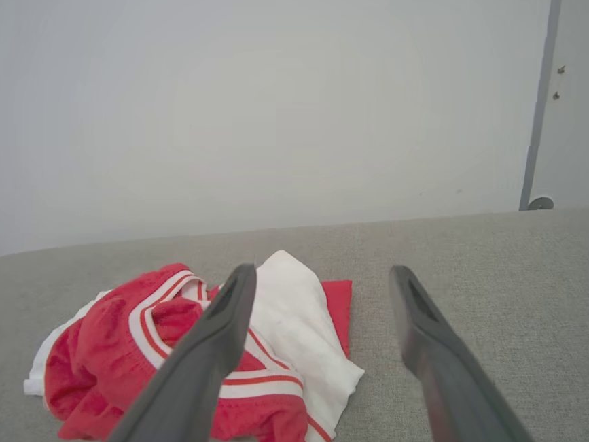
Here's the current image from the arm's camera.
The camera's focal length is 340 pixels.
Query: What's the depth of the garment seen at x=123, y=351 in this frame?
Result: Somewhere near 22.9 cm.
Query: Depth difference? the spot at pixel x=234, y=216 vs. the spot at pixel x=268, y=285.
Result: Roughly 38.7 cm.
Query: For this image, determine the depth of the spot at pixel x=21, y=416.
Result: 28.2 cm from the camera.
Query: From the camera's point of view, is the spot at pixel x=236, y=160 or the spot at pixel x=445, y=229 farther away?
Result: The spot at pixel x=236, y=160 is further.
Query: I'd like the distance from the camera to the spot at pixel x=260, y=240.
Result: 44.0 cm, roughly.
